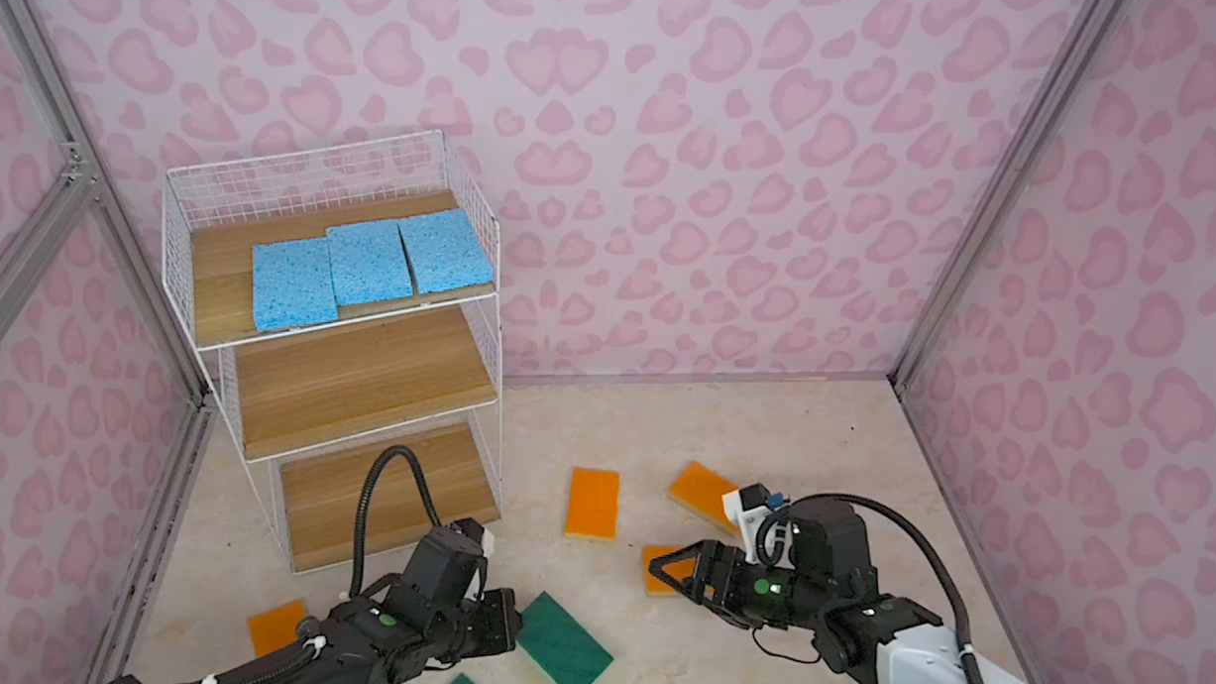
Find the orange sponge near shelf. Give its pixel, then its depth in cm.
(593, 497), 107.3 cm
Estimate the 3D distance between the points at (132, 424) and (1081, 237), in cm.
127.9
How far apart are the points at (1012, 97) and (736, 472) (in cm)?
58.1
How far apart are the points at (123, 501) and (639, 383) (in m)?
0.818
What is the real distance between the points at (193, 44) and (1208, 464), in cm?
117.9
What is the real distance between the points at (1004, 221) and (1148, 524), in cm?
43.8
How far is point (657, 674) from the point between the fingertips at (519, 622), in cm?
19.0
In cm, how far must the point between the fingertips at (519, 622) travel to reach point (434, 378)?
30.7
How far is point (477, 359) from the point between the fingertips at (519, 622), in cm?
31.8
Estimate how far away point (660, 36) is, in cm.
87.1
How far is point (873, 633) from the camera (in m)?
0.612
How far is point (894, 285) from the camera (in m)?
1.129
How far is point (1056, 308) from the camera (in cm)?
93.8
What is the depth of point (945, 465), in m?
1.169
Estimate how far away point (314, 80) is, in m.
0.899
